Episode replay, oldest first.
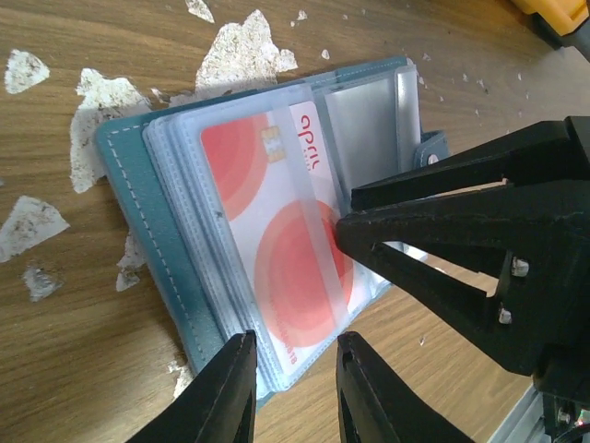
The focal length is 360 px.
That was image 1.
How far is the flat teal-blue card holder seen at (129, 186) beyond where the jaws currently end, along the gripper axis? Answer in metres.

0.021 m

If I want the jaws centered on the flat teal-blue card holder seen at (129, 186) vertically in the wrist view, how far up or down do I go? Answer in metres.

Up by 0.039 m

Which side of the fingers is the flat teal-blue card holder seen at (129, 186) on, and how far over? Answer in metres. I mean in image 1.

Left by 0.045 m

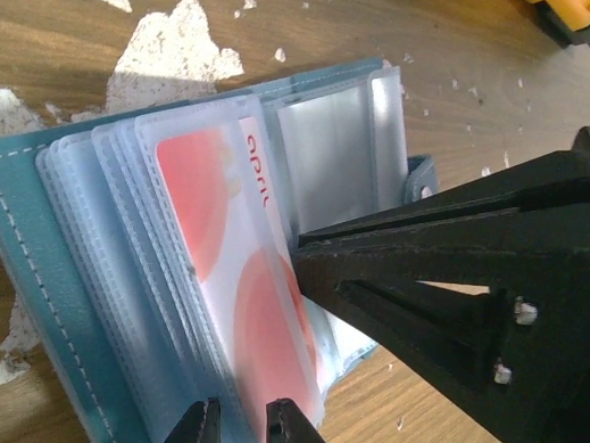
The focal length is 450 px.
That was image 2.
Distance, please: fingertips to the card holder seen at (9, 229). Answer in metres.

0.062 m

